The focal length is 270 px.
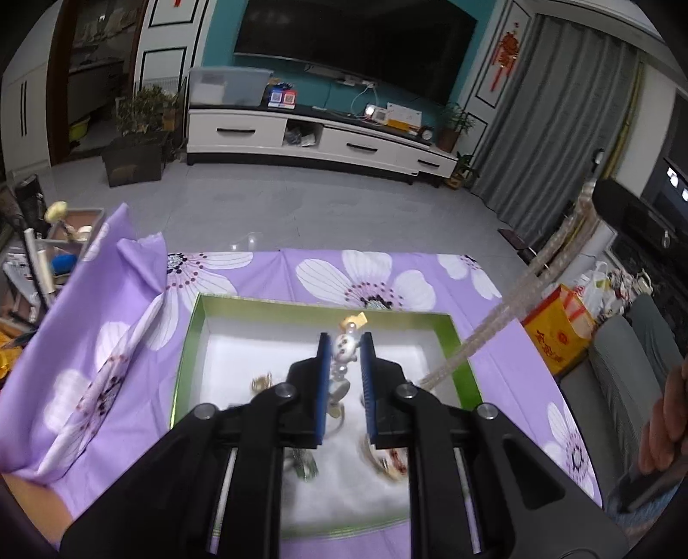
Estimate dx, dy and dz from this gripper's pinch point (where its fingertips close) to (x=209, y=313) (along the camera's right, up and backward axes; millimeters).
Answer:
(-132, -5, -104)

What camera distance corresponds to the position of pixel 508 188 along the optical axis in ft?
6.884

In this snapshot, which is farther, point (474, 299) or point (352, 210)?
point (352, 210)

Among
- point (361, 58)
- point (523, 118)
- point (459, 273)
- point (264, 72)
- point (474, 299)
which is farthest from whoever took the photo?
point (523, 118)

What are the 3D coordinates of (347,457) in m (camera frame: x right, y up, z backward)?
(0.003, -0.179, -0.211)

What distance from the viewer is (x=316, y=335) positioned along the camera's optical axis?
28.0 centimetres

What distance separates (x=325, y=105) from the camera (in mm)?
1616

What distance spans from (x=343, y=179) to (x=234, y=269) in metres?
1.513

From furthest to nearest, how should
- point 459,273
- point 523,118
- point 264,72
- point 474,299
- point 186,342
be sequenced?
point 523,118 → point 264,72 → point 459,273 → point 474,299 → point 186,342

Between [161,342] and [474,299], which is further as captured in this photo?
[474,299]

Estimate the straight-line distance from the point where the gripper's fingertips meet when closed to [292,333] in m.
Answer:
0.155

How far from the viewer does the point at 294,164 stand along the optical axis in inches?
63.90

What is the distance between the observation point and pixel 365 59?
1369 millimetres

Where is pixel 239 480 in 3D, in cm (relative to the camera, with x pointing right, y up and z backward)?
(-2.3, -4.6, -4.2)

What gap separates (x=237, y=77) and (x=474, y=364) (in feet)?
5.299

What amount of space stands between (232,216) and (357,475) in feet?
3.771

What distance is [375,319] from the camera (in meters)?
0.274

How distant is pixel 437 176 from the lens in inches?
82.12

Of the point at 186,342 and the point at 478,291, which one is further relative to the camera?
the point at 478,291

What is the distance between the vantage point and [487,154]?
2219mm

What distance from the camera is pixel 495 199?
2.250 metres

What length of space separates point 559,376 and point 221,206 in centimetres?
167.8

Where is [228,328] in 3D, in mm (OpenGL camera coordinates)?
(-122, -59, -255)

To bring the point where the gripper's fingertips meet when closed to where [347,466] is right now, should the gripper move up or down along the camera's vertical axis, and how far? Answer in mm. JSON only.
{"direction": "down", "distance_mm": 151}

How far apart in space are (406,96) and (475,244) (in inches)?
49.35

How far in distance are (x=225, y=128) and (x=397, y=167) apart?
1235 millimetres

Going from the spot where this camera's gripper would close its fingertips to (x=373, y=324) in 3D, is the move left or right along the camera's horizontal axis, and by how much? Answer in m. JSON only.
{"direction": "right", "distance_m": 0.032}
